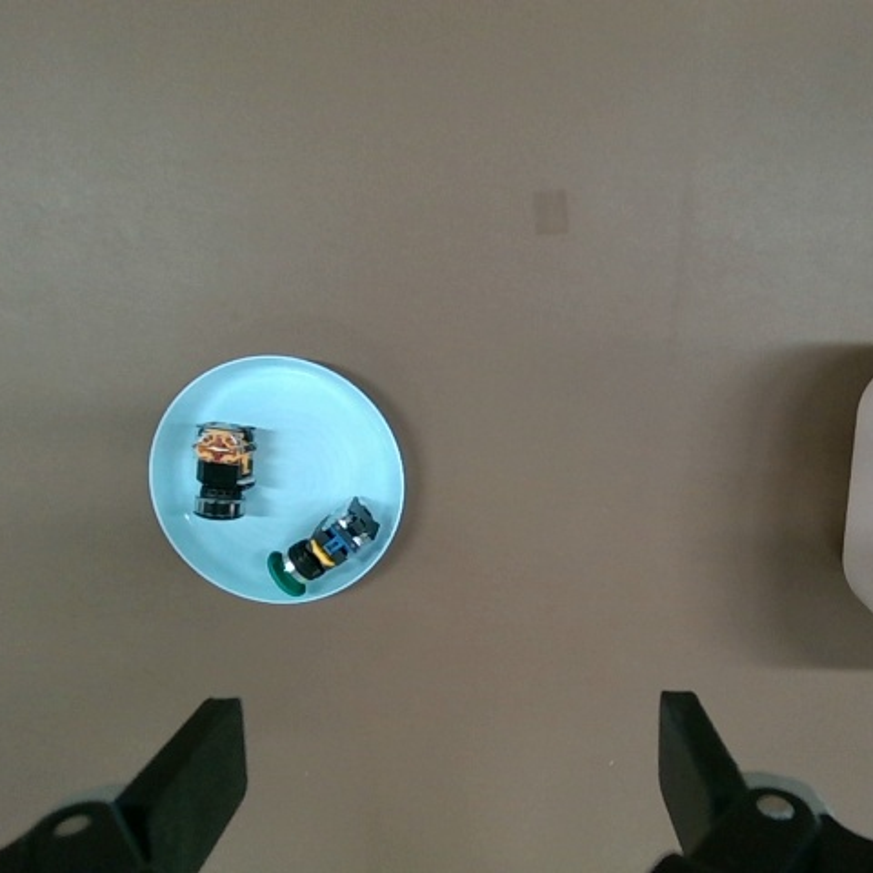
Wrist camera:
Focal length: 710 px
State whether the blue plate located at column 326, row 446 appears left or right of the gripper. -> Left.
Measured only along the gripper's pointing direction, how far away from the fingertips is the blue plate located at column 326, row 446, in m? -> About 0.363 m.
